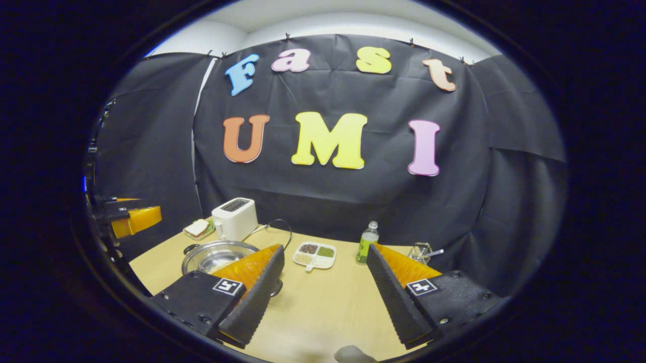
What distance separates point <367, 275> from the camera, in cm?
Approximately 49.1 centimetres.
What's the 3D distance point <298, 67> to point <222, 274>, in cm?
About 101.7 centimetres.
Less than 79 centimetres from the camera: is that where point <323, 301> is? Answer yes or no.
Yes.
